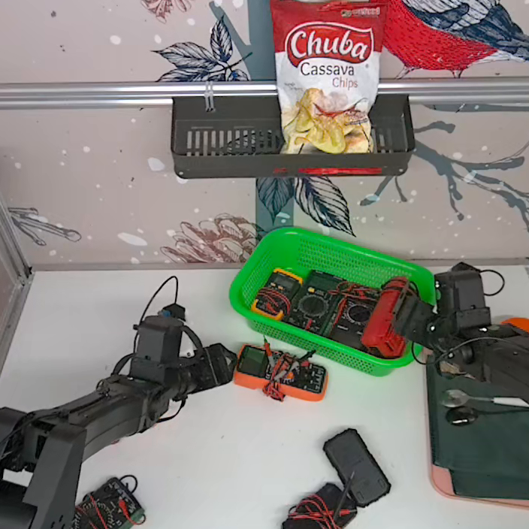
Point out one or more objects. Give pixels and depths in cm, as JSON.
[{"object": "black case with leads", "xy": [317, 521], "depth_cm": 81.9}, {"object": "black flat case", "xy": [358, 469], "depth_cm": 88.7}, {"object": "Chuba cassava chips bag", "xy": [329, 100], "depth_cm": 85.1}]
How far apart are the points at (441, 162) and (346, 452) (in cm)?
62.2
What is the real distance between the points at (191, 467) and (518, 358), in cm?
54.7
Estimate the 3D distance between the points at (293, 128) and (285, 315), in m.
0.37
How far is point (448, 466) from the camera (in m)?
0.92
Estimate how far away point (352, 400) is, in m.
1.02
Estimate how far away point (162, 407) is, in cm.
74.2
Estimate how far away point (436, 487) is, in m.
0.89
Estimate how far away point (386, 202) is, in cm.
118.6
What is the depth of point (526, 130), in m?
1.06
